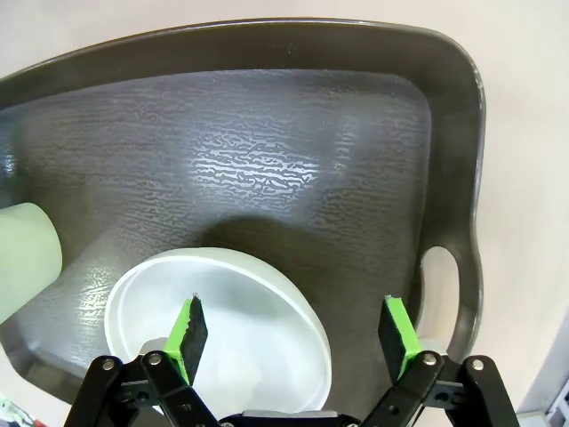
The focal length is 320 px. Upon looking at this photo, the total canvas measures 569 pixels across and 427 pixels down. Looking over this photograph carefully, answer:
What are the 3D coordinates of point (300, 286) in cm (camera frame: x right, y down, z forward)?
(0.6, 3.7, 17.8)

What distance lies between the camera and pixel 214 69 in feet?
0.50

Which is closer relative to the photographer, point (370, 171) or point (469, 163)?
point (469, 163)

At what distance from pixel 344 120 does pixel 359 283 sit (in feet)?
0.29

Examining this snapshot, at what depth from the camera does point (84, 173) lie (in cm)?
17.6

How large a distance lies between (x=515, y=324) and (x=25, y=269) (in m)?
0.33

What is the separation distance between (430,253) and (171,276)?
13.3cm

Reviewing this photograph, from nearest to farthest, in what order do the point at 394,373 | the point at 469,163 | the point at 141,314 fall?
the point at 394,373 < the point at 469,163 < the point at 141,314

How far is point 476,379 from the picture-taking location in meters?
0.08

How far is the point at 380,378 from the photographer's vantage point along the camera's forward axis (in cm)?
19.1

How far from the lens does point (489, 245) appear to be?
0.16 m

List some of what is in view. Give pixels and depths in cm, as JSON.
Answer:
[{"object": "white bowl", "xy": [239, 302], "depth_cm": 16.3}, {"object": "dark tray", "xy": [266, 160], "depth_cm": 16.0}]

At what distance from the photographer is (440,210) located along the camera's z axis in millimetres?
148

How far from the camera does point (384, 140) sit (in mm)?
152

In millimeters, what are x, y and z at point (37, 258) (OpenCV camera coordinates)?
(-172, 26, 173)

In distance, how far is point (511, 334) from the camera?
17.4 cm

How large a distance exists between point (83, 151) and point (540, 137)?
0.901ft

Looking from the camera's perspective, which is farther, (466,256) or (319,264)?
(319,264)
